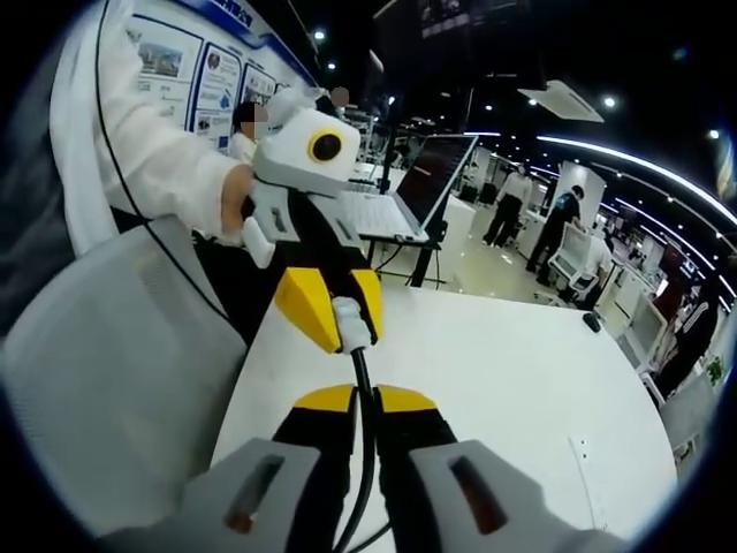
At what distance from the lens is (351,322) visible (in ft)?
0.418

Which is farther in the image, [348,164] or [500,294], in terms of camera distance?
[500,294]

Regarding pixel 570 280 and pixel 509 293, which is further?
pixel 509 293

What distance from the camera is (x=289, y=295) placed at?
5.00 inches

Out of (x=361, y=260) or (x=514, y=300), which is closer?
(x=361, y=260)

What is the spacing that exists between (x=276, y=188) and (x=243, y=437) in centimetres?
28.2

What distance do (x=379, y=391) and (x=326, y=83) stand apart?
5.353 meters

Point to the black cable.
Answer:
(363, 386)

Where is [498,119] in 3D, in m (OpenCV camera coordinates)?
(2.903, -3.559, 4.019)

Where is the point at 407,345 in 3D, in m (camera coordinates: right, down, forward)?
(0.070, 0.123, 0.428)

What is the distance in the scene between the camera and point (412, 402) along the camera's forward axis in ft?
0.296

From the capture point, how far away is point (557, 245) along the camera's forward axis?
8.236 feet

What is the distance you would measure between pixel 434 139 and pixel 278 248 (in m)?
0.634

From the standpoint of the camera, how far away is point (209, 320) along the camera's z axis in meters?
0.289

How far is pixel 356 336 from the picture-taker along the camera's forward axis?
12.3cm

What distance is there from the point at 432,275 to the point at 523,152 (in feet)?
16.111

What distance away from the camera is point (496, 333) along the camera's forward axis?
0.499m

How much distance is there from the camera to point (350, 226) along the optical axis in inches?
7.48
